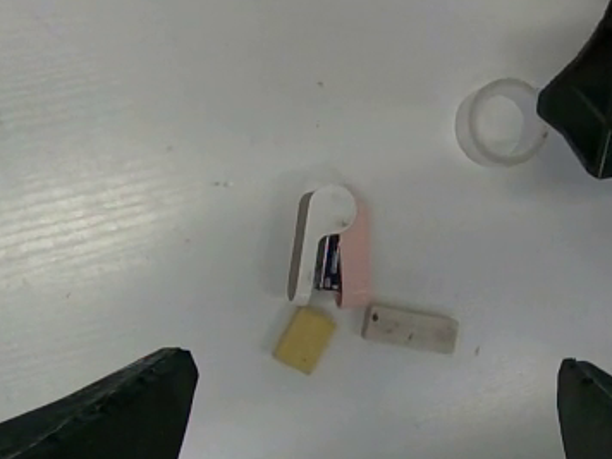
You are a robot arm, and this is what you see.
how far forward along the tool axis is the eraser at (305,339) relative to the finger tips 132 millimetres ahead.
Is the eraser at (305,339) sitting left or right of the fingertips? The answer is left.
